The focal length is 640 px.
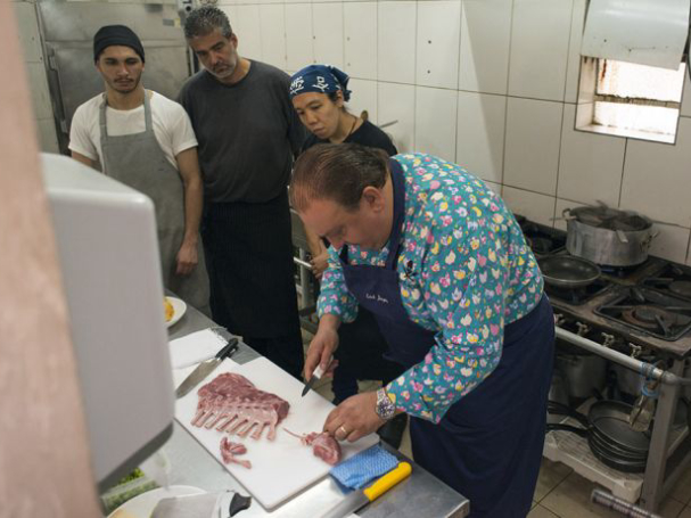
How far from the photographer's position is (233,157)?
8.26 ft

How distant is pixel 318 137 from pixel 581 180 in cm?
109

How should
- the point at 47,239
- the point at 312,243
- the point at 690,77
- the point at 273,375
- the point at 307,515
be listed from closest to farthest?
1. the point at 47,239
2. the point at 307,515
3. the point at 273,375
4. the point at 690,77
5. the point at 312,243

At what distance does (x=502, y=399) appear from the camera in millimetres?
1560

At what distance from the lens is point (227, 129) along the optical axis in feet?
8.20

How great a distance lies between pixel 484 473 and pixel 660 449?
852mm

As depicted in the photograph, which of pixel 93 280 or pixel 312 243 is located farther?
pixel 312 243

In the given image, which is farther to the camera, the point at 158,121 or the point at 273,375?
the point at 158,121

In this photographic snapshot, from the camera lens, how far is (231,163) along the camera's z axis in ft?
8.29

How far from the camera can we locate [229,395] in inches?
58.6

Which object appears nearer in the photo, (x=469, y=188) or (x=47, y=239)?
(x=47, y=239)

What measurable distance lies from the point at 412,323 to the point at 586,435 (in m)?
1.28

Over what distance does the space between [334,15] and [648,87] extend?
1668 millimetres

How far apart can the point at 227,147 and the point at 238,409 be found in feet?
4.44

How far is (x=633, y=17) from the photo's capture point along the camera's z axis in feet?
7.33

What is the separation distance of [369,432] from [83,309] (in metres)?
0.98

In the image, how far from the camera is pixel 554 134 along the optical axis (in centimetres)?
259

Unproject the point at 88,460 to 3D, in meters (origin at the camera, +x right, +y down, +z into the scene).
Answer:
(-0.12, 0.10, 0.30)

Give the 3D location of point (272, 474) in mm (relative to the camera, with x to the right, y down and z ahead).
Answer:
(-144, 424, 1261)

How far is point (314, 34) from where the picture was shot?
3554mm

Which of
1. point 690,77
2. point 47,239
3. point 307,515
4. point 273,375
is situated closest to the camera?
point 47,239

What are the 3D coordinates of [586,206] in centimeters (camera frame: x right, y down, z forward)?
(95, -21, 253)

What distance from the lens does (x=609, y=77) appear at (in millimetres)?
2519
